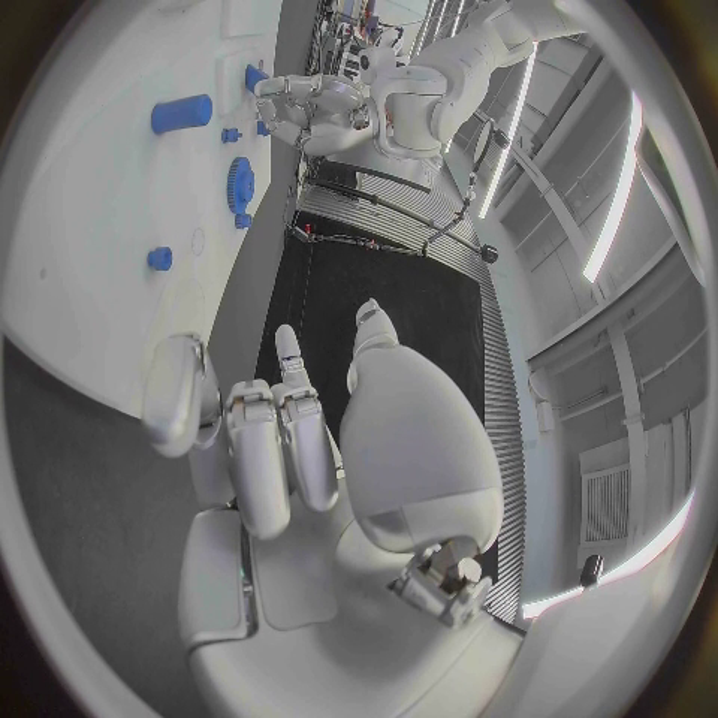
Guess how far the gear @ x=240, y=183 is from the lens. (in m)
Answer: Along the camera's viewing axis, the gear @ x=240, y=183 is 0.192 metres out.
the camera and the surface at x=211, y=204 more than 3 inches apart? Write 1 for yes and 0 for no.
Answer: 1
